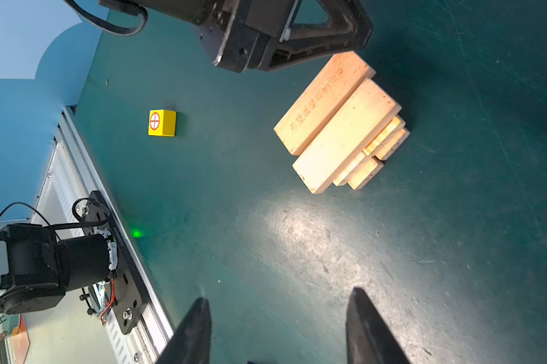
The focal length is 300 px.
camera fixed. does the yellow cube at <162, 118> move left or right to get centred horizontally?
a. right b. left
Answer: a
In the direction the gripper is pointing, would moving 190 mm leave the fingertips short of the yellow cube at <162, 118>?
a. Yes b. No
Answer: a
